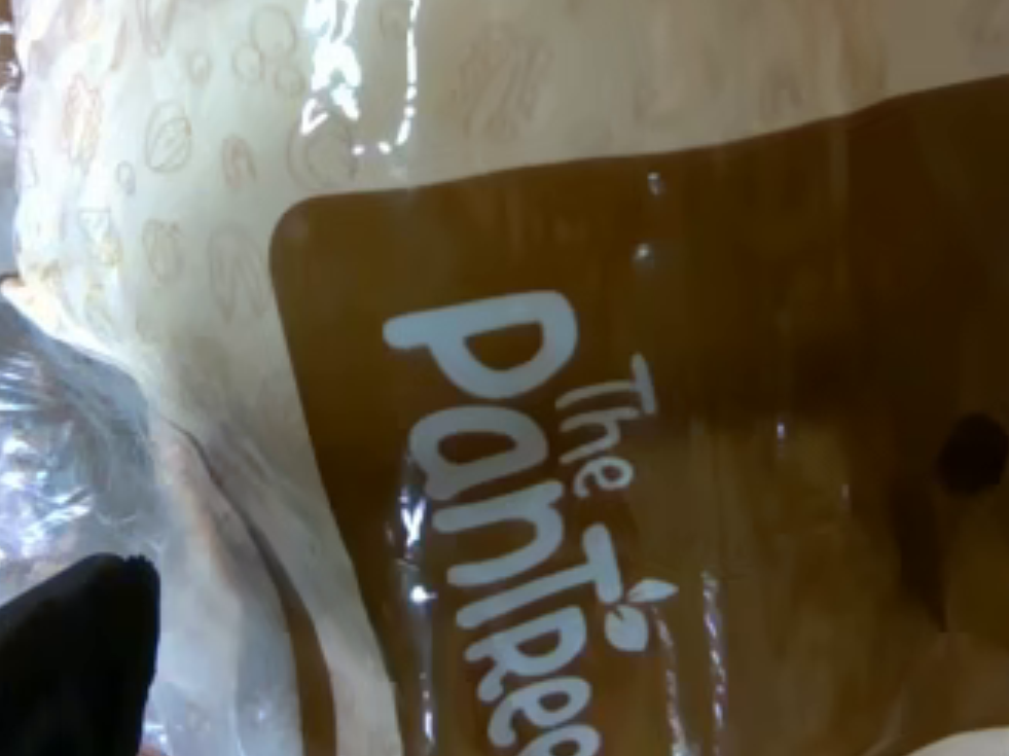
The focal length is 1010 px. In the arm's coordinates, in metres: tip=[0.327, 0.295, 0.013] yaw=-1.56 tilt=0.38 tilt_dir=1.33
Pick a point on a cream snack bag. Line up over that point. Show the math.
Cream snack bag: at (553, 1)
Where the gripper would land: (593, 613)
Gap right in the image ≈ 0.001 m
Gap up in the image ≈ 0.058 m
Image right, in the arm's axes = (cos(yaw), sin(yaw)) = (cos(-1.56), sin(-1.56)) = (0.011, -1.000)
Image up, in the arm's axes = (-sin(yaw), cos(yaw)) = (1.000, 0.011)
Move = gap right × image right + gap up × image up = 0.001 × (0.011, -1.000) + 0.058 × (1.000, 0.011) = (0.058, 0.000) m
New position = tip + move = (0.327, 0.295) + (0.058, 0.000) = (0.385, 0.295) m
Length of the move = √(0.058² + 0.000²) = 0.058 m
Lined up already (within 0.02 m)? 0.058 ≥ 0.02, so no
